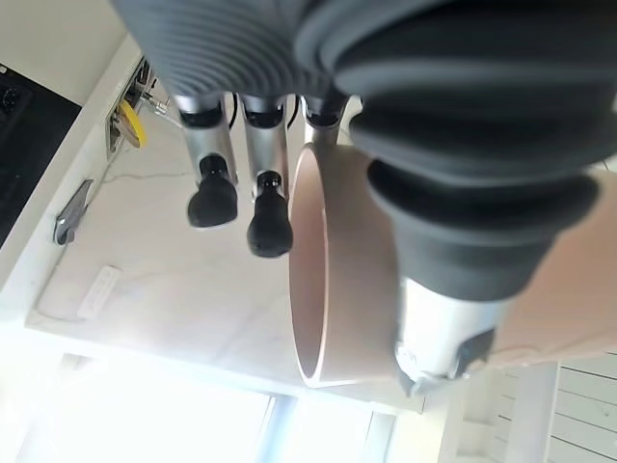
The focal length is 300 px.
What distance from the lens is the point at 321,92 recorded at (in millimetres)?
81

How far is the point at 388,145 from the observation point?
0.199 ft

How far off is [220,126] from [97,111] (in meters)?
0.852

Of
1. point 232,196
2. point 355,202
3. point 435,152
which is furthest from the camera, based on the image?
point 232,196

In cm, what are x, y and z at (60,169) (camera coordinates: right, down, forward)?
(-59.0, -18.6, 69.5)

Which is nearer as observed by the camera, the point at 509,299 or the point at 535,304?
the point at 509,299

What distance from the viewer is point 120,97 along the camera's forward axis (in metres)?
0.865

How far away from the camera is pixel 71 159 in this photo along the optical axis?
708mm

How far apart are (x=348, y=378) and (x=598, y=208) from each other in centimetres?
10.1

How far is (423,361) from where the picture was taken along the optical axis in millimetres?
90

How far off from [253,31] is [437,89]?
40 mm

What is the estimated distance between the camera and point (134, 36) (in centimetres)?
7.7

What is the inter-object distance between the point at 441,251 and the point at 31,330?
1.442 m

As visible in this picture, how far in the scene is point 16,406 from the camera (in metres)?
1.090

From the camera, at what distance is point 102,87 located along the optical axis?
2.432ft

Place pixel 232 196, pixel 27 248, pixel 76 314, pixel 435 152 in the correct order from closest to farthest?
pixel 435 152, pixel 232 196, pixel 27 248, pixel 76 314

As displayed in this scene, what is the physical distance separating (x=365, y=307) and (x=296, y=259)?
0.262 feet

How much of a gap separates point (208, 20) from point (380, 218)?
0.062 m

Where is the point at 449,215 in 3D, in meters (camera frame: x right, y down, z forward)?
(0.027, -0.007, 0.059)

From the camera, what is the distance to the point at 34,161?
0.693m

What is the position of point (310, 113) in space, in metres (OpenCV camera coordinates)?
(-0.001, -0.055, 0.121)

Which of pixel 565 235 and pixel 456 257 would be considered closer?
pixel 456 257

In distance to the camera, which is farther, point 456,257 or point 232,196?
point 232,196
